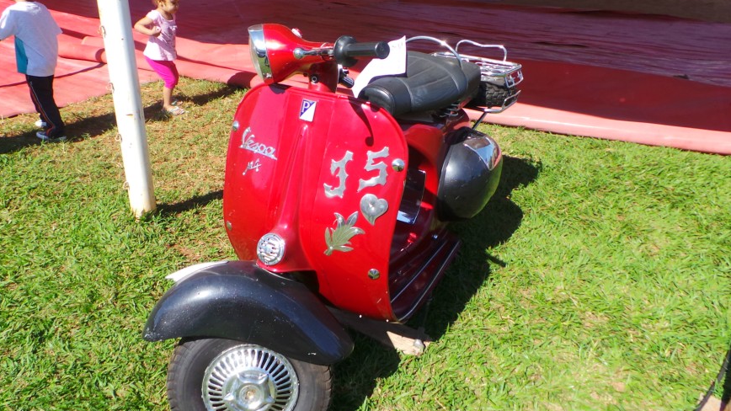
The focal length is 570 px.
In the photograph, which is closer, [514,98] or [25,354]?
[25,354]

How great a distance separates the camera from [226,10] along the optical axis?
722 centimetres

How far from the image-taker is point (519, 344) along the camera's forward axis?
2432 mm

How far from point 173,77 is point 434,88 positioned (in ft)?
9.63

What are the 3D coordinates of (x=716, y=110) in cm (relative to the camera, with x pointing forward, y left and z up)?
(412, -252, 68)

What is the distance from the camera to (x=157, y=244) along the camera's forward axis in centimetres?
293

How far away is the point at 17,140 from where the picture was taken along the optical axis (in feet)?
12.8

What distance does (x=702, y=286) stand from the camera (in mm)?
2728

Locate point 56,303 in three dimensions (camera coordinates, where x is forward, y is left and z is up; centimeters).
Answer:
(250, 138, -44)

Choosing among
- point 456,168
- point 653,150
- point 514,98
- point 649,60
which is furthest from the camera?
point 649,60

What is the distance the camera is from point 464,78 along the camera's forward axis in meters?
2.53

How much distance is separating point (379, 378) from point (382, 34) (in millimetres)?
4891

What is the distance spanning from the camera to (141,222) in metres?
3.06

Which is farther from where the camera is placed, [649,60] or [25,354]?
[649,60]

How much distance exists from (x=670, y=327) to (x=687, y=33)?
5216 millimetres

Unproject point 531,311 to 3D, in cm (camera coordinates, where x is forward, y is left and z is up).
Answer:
(262, -77, -49)

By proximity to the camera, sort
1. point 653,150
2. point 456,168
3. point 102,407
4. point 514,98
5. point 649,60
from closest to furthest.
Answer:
point 102,407 → point 456,168 → point 514,98 → point 653,150 → point 649,60

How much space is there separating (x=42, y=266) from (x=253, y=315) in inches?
60.1

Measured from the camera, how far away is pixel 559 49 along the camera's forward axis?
5.61 m

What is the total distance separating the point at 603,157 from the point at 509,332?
187 cm

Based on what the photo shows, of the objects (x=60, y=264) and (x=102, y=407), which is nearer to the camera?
(x=102, y=407)

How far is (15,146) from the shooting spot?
12.5 feet

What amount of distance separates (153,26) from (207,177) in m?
1.53
